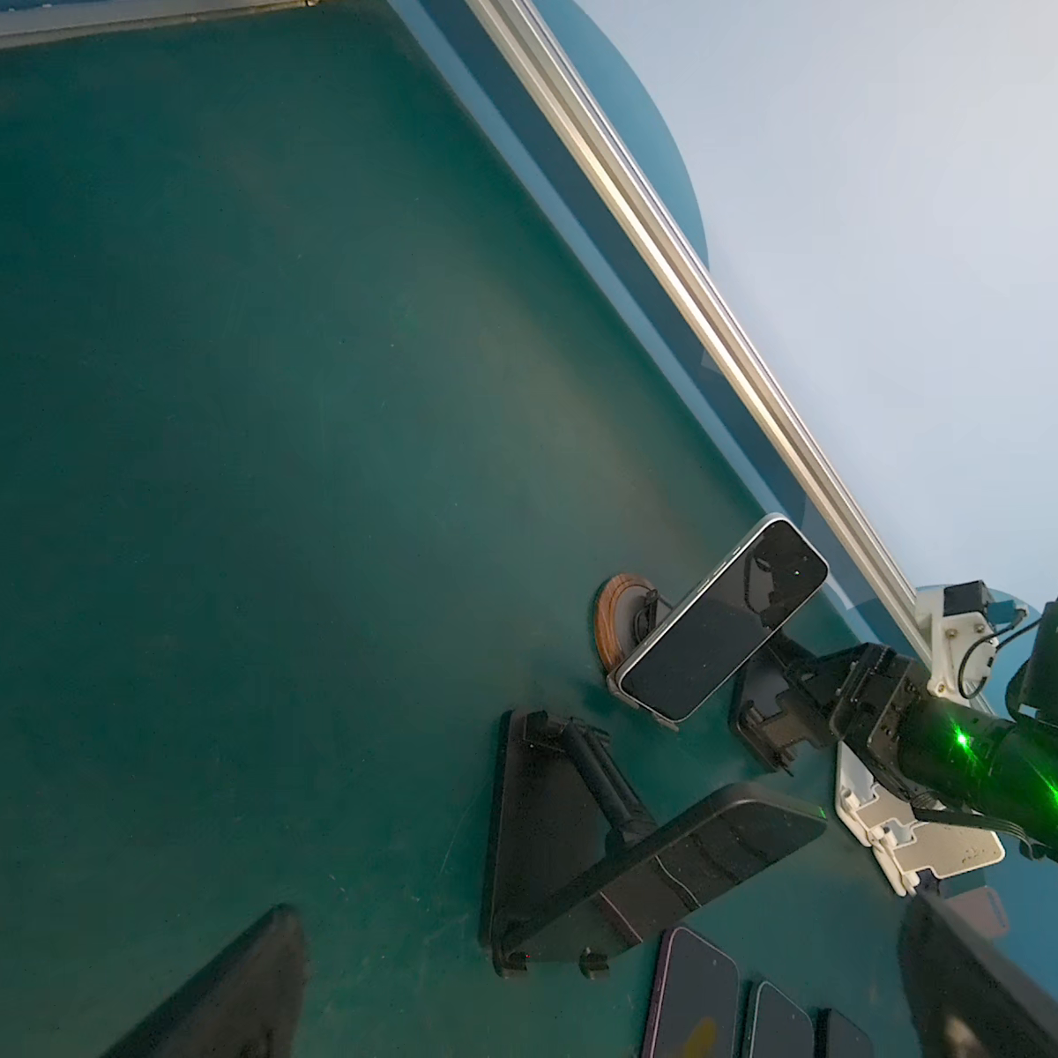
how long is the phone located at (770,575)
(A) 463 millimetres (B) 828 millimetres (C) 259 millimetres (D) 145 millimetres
(D) 145 millimetres
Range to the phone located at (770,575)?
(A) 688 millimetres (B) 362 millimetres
(B) 362 millimetres
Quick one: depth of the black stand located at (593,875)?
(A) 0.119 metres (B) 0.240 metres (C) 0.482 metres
(B) 0.240 metres
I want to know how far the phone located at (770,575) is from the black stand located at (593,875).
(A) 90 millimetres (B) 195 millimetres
(B) 195 millimetres
